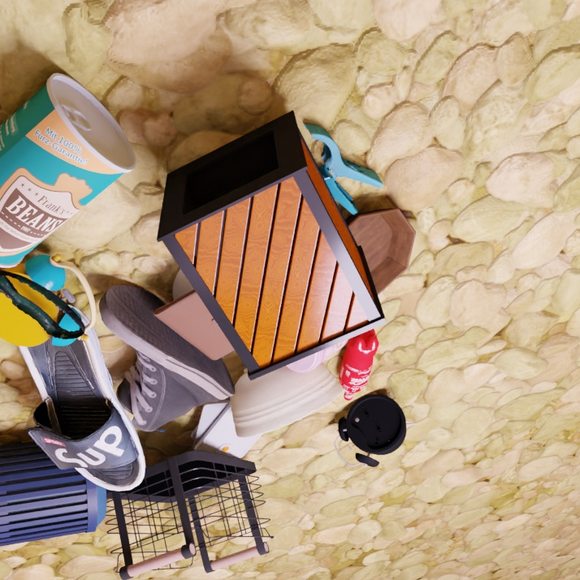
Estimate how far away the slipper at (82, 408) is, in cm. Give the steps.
Edge pixels: (44, 342), (106, 489)
Actual span across the line of sight: about 18.3 cm
Apparent span = sqrt((106 - 44)^2 + (489 - 342)^2) = 160 px
Focal length: about 750 px
Distance = focal length * actual span / apparent span = 750 * 18.3 / 160 = 85.8 cm
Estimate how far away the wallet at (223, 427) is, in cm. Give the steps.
Edge pixels: (192, 434), (260, 435)
Actual span across the line of sight: about 9.6 cm
Apparent span = sqrt((260 - 192)^2 + (435 - 434)^2) = 68 px
Distance = focal length * actual span / apparent span = 750 * 9.6 / 68 = 105.9 cm
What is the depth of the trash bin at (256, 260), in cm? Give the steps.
Edge pixels: (213, 149), (310, 354)
Actual span across the line of sight: about 21.6 cm
Apparent span = sqrt((310 - 213)^2 + (354 - 149)^2) = 227 px
Distance = focal length * actual span / apparent span = 750 * 21.6 / 227 = 71.4 cm
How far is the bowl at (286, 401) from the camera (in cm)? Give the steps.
Edge pixels: (232, 410), (341, 387)
Actual span across the line of sight: about 14.5 cm
Apparent span = sqrt((341 - 232)^2 + (410 - 387)^2) = 111 px
Distance = focal length * actual span / apparent span = 750 * 14.5 / 111 = 98.0 cm
